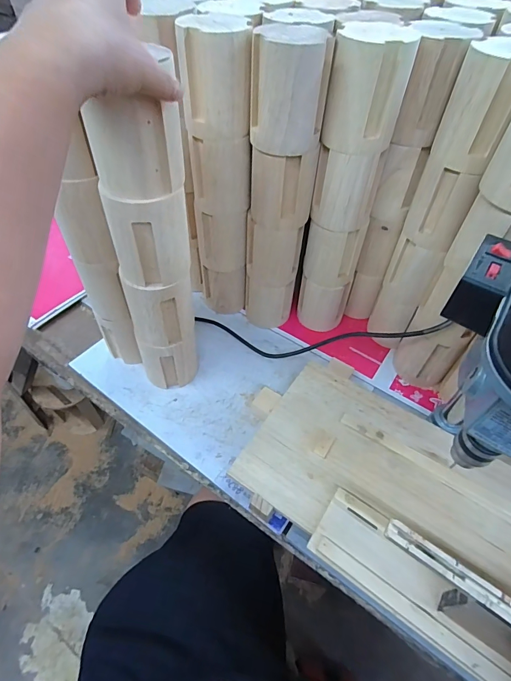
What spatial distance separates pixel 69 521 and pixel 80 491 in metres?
0.086

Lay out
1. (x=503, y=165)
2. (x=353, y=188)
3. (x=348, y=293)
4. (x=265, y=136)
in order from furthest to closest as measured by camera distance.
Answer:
(x=348, y=293)
(x=353, y=188)
(x=265, y=136)
(x=503, y=165)

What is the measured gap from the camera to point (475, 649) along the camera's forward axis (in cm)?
34.3

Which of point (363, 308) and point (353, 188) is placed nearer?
point (353, 188)

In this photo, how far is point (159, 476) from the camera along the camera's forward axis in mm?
1064

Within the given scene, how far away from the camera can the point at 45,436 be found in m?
1.237

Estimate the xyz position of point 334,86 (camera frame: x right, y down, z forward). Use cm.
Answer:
(8.2, -26.2, 38.3)

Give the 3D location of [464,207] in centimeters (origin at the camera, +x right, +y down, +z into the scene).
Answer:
(23.2, -14.8, 41.3)

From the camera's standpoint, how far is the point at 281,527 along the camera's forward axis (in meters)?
0.443

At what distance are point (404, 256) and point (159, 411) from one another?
40.7 centimetres

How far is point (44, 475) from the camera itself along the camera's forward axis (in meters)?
1.147

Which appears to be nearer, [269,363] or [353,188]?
[353,188]

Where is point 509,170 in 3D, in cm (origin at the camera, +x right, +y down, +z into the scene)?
(22.8, -15.3, 33.3)

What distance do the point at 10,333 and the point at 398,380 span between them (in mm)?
524

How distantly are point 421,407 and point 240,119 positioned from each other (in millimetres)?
453

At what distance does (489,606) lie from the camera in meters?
0.300

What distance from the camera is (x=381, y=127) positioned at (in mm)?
394

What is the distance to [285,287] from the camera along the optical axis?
22.68 inches

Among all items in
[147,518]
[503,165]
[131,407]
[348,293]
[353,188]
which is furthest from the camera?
[147,518]

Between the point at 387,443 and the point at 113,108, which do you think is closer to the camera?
the point at 113,108

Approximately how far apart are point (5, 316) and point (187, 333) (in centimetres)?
29.9

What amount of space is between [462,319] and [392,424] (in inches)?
8.92

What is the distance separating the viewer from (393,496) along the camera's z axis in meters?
0.442
